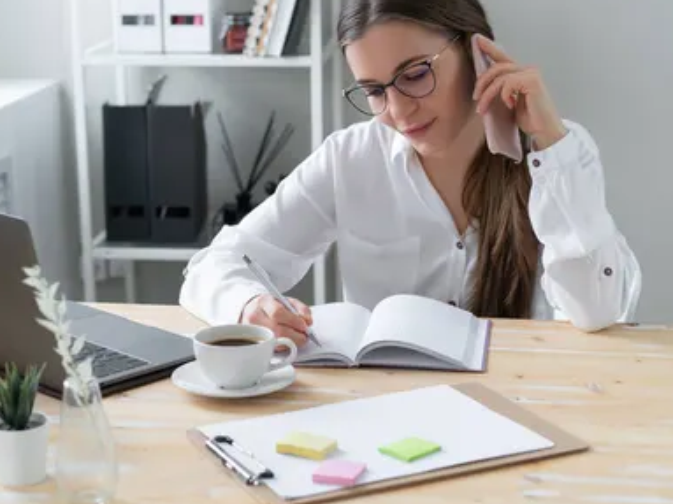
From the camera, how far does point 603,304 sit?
66.3 inches

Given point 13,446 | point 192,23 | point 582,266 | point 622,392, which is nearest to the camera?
point 13,446

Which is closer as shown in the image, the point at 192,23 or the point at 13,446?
the point at 13,446

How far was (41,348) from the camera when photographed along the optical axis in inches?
54.1

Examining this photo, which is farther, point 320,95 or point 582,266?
point 320,95

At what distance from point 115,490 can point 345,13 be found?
0.98 meters

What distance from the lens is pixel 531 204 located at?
178 cm

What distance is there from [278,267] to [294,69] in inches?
50.6

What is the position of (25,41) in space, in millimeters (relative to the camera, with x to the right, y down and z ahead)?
(-803, -544, 3212)

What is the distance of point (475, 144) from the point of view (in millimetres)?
2033

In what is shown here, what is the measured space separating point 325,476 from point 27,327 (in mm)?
396

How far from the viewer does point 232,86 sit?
3.25m

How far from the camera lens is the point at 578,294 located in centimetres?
170

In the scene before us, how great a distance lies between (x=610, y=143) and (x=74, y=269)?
57.2 inches

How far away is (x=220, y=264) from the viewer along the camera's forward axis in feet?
5.98

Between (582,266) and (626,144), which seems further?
(626,144)

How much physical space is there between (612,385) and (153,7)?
1768 mm

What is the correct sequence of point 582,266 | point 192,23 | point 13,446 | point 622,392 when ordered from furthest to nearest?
1. point 192,23
2. point 582,266
3. point 622,392
4. point 13,446

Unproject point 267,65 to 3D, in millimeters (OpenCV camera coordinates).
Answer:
(-161, -437, 2932)

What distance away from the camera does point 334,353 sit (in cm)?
154

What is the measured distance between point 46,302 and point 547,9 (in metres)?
2.23

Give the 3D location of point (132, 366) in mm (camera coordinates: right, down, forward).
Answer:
(-247, 138, 1521)

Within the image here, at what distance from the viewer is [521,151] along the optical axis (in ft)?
6.18
